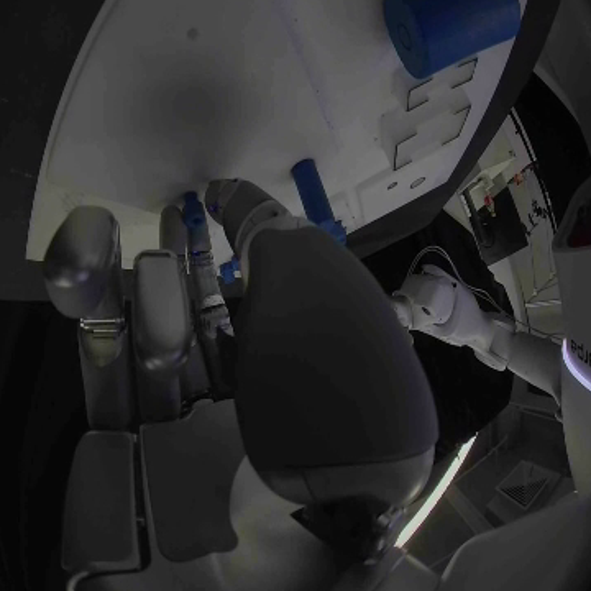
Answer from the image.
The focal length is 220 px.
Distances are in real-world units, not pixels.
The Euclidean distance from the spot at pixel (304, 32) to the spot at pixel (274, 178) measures 0.073 m.
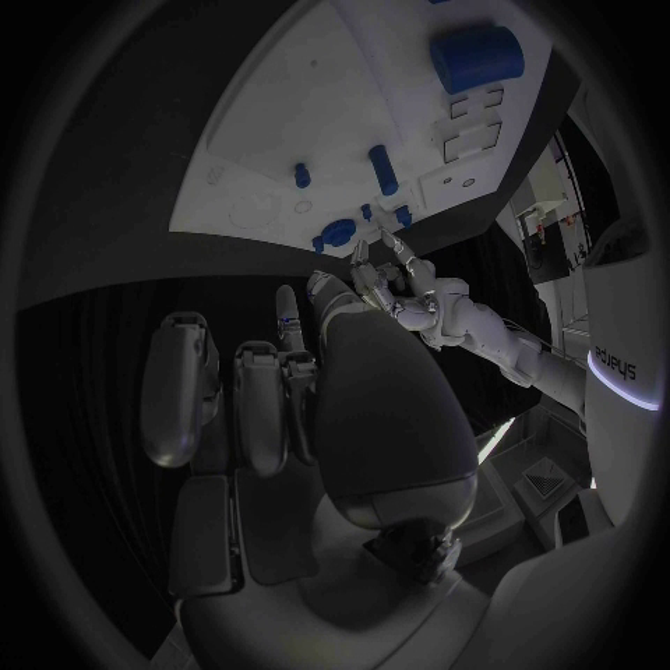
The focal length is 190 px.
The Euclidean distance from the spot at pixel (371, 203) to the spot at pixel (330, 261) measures 0.240 m.
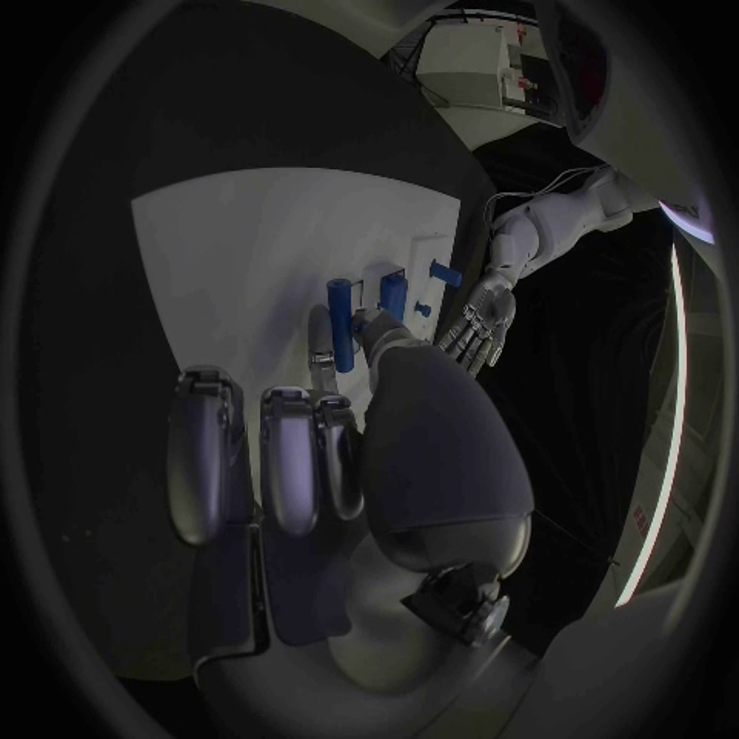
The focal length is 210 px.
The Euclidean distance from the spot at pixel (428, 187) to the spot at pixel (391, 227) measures 0.086 m.
